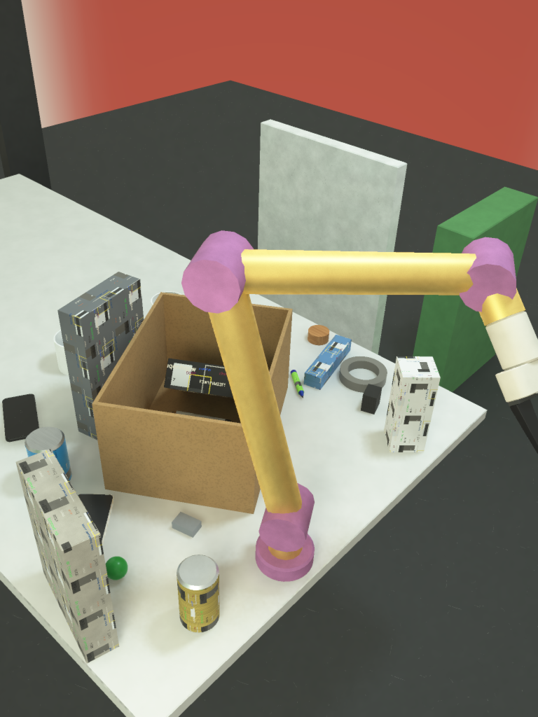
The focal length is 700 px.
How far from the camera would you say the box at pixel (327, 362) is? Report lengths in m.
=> roughly 1.69 metres
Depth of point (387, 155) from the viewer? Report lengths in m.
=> roughly 5.50 metres
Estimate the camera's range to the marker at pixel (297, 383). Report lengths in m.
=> roughly 1.66 metres
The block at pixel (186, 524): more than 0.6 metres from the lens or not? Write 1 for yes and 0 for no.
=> 1
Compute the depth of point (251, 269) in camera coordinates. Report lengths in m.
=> roughly 0.93 metres
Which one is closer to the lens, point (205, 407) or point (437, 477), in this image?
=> point (205, 407)
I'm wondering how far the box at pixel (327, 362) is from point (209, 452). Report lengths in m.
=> roughly 0.51 metres
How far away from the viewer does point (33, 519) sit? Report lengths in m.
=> roughly 1.10 metres
